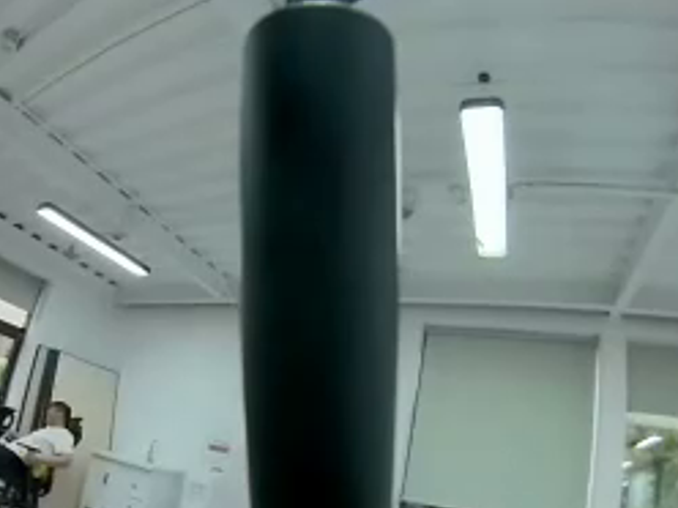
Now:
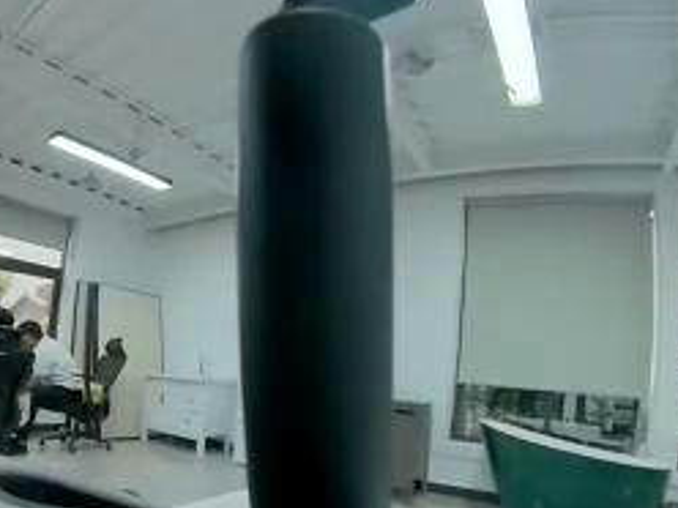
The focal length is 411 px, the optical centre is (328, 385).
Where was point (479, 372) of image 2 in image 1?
[423, 493]
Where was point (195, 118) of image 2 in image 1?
[182, 215]
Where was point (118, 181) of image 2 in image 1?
[97, 258]
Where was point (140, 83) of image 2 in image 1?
[136, 174]
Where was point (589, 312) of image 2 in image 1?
[531, 444]
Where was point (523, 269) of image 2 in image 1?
[473, 397]
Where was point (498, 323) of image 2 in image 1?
[446, 447]
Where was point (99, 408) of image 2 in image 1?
[41, 482]
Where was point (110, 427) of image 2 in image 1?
[48, 502]
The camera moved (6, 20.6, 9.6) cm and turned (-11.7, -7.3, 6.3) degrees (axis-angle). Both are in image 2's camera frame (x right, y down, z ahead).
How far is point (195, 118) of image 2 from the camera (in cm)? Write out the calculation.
Match in image 1: (182, 215)
Lens distortion: too large to triangulate
Depth by eye ≈ 281.3 cm
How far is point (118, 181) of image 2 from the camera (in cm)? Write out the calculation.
Match in image 1: (97, 258)
Lens distortion: too large to triangulate
Depth by eye ≈ 389.8 cm
